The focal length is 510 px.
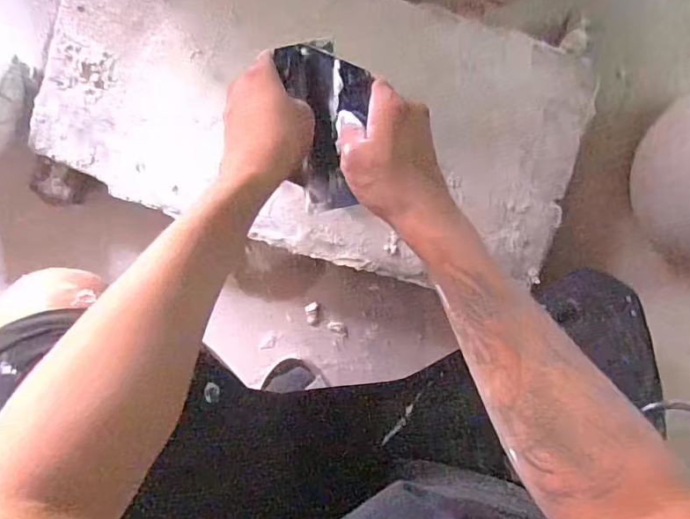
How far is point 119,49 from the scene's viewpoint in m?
0.58

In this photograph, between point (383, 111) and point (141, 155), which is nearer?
point (383, 111)

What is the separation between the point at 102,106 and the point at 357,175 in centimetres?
37.9

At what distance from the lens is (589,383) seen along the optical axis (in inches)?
12.91

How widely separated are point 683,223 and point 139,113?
615 mm

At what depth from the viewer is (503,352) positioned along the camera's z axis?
13.25 inches

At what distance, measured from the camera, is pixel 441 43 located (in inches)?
23.66

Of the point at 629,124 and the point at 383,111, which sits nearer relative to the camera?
the point at 383,111

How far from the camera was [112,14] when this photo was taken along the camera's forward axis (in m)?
0.58

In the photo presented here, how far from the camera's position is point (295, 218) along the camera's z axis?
0.61 meters

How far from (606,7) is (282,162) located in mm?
502

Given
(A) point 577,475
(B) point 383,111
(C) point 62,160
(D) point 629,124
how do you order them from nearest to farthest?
(A) point 577,475
(B) point 383,111
(C) point 62,160
(D) point 629,124

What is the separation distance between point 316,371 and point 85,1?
1.643 feet

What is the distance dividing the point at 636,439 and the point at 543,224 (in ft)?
1.15

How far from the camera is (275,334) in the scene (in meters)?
0.66

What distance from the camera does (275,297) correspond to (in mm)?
653

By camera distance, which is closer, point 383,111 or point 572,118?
point 383,111

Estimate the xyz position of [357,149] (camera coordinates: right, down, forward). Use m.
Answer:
(0.009, -0.076, 0.358)

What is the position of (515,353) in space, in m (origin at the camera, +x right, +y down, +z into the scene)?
(0.111, 0.062, 0.334)

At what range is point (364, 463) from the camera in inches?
17.64

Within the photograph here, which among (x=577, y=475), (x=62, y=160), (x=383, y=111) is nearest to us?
(x=577, y=475)

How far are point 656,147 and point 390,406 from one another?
425 mm

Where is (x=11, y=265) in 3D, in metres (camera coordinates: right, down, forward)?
(-0.423, 0.009, 0.643)
